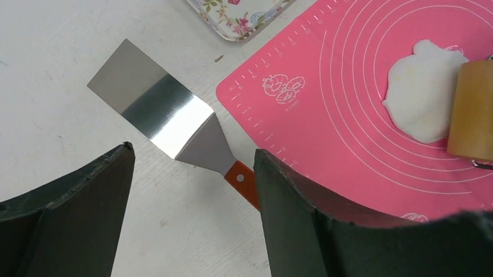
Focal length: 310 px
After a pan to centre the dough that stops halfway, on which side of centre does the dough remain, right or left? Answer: Right.
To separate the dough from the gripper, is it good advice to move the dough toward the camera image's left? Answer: No.
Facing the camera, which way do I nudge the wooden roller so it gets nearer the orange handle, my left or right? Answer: Right.
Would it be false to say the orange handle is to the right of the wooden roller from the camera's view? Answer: Yes.
